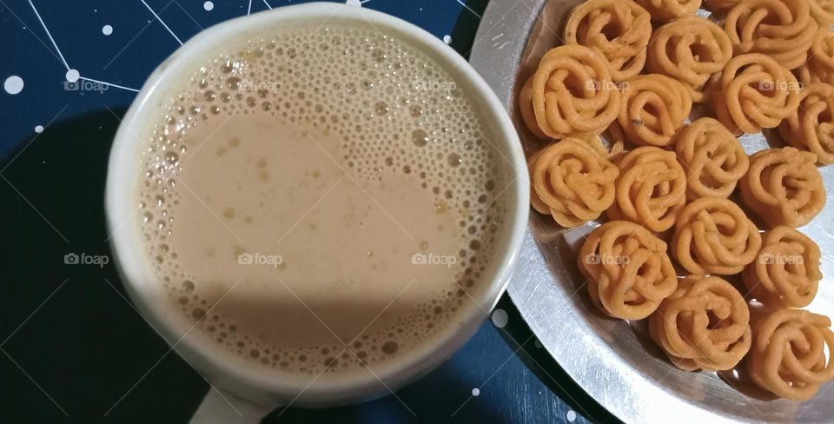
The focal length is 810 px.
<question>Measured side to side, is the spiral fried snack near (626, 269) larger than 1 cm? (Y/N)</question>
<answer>Y.</answer>
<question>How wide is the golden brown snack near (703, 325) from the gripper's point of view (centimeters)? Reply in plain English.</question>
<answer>The golden brown snack near (703, 325) has a width of 2.8 cm.</answer>
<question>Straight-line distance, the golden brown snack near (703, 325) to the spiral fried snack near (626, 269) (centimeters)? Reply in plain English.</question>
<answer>The Euclidean distance from the golden brown snack near (703, 325) to the spiral fried snack near (626, 269) measures 2.7 cm.</answer>
